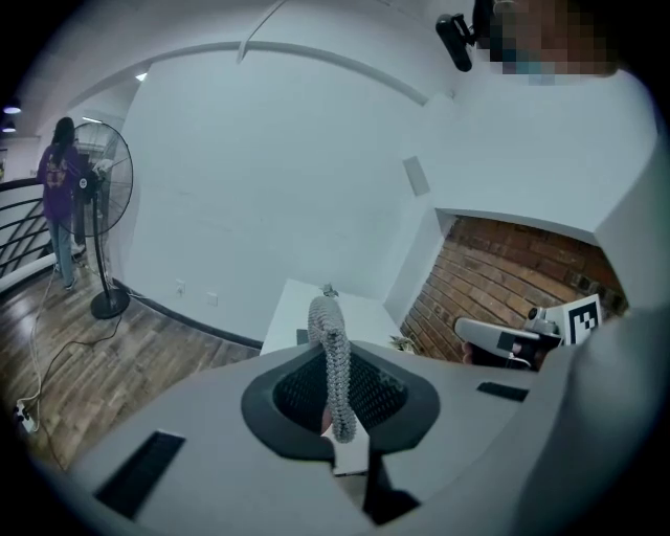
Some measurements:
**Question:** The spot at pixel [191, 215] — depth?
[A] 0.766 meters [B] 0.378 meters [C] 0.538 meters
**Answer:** [A] 0.766 meters

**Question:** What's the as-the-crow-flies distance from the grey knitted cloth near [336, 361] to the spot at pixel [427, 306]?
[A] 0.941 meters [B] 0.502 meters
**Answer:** [A] 0.941 meters

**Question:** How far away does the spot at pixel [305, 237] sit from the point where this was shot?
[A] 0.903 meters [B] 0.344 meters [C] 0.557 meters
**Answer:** [A] 0.903 meters

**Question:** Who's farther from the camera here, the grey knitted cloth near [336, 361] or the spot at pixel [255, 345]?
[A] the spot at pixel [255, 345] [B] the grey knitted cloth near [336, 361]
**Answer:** [A] the spot at pixel [255, 345]

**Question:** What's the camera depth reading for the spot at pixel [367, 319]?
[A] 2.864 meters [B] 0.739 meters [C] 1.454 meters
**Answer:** [B] 0.739 meters

